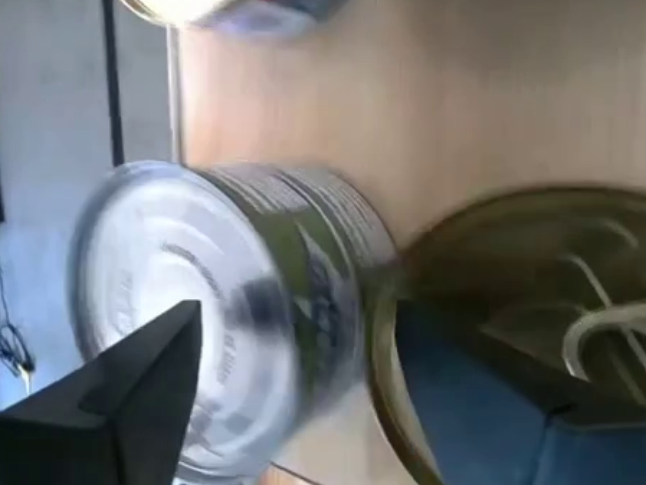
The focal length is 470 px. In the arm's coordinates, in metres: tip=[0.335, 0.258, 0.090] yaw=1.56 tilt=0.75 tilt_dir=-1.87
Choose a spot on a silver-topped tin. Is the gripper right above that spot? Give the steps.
Silver-topped tin: pixel (216, 337)
Spot straight below the gripper: (305, 322)
Offset right in the image ≈ -0.018 m
Offset up in the image ≈ -0.005 m
Image right, in the arm's axes = (cos(yaw), sin(yaw)) = (cos(1.56), sin(1.56)) = (0.011, 1.000)
Image up, in the arm's axes = (-sin(yaw), cos(yaw)) = (-1.000, 0.011)
Move = offset right * image right + offset up * image up = -0.018 * (0.011, 1.000) + (-0.005) * (-1.000, 0.011) = (0.005, -0.018) m
Target = tip + move = (0.335, 0.258) + (0.005, -0.018) = (0.340, 0.240) m
Length of the move = sqrt(0.005^2 + (-0.018)^2) = 0.019 m
Lined up (within 0.02 m)? 0.019 < 0.02, so yes
